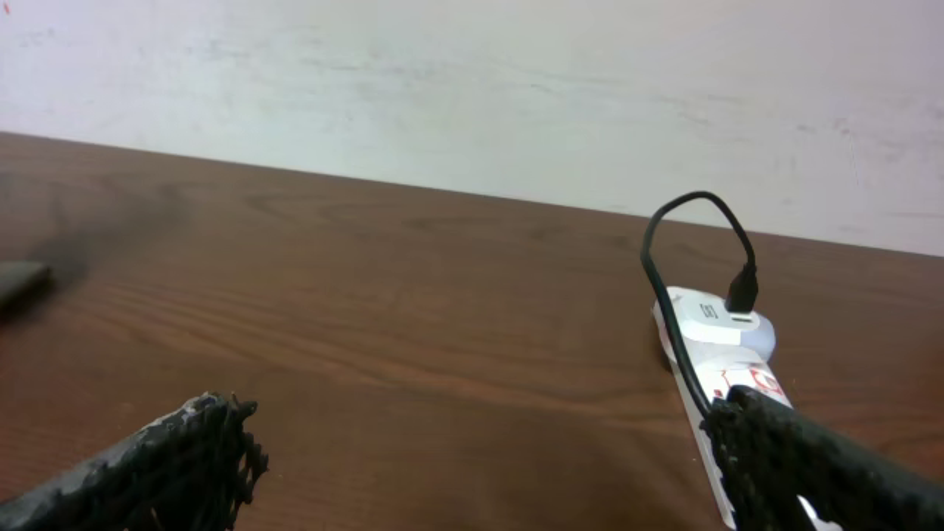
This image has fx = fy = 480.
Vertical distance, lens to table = 9.5 in.
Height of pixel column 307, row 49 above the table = 6.1 in.
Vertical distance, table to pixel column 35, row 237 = 0.0 in.
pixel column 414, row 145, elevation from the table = 2.0 in.
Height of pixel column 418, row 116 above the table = 3.5 in.
